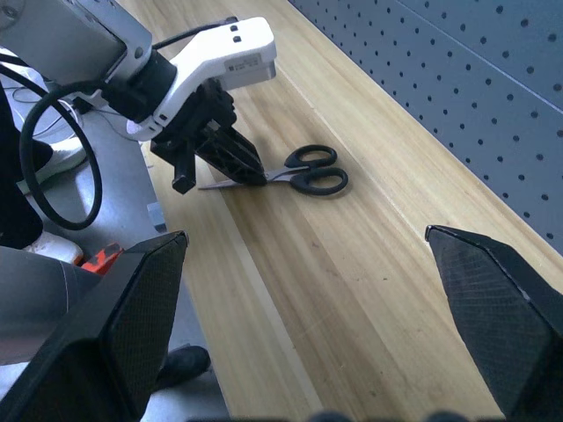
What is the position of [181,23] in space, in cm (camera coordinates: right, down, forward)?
(-13.2, -26.2, 47.4)

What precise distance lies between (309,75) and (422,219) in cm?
22.5

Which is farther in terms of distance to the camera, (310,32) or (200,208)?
(310,32)

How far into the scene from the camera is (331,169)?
32.3 cm

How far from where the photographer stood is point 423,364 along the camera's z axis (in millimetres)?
230

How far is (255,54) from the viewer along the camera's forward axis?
0.717ft

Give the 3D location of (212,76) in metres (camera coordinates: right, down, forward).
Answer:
(-0.042, -0.088, 0.224)

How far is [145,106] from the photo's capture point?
0.221 meters

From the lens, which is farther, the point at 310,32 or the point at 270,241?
the point at 310,32

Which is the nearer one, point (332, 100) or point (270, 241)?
point (270, 241)

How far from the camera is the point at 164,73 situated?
223 millimetres

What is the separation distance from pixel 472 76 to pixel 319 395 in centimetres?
28.4

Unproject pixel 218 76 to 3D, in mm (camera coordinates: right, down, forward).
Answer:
(-38, -89, 226)

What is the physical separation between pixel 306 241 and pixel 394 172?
11.6 cm

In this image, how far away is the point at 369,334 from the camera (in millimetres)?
240

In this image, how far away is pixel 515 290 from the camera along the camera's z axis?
67 mm

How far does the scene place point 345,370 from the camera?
8.92 inches

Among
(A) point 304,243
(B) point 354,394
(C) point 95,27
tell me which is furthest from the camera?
(A) point 304,243

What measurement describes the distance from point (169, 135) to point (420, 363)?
23.2 centimetres

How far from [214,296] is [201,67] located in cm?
15.9

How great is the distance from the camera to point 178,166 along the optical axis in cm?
24.9

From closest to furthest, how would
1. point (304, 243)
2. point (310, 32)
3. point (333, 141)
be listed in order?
1. point (304, 243)
2. point (333, 141)
3. point (310, 32)

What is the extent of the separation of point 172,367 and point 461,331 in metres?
0.882
